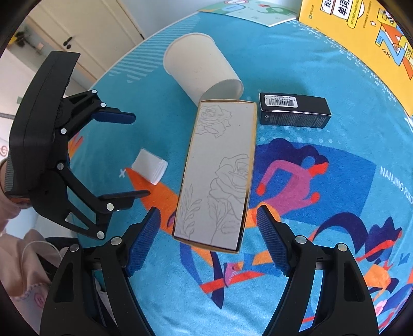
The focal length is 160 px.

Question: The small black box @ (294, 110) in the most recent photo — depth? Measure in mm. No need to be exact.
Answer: 124

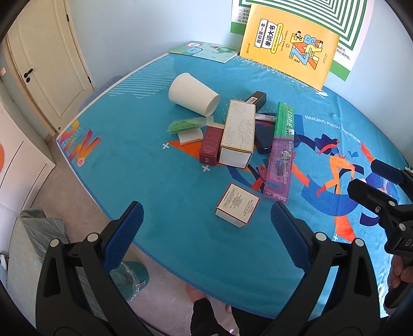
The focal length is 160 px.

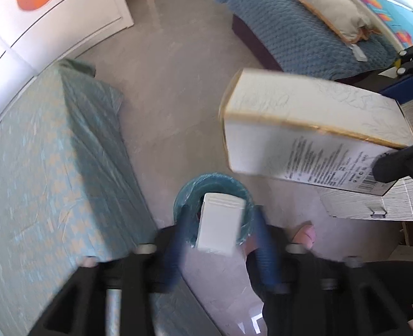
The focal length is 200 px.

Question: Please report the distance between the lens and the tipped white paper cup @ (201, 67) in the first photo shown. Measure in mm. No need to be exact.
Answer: 127

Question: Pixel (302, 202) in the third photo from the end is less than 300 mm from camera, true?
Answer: Yes.

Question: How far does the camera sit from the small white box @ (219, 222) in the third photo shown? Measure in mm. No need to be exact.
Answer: 121

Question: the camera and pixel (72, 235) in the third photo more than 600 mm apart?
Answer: No.

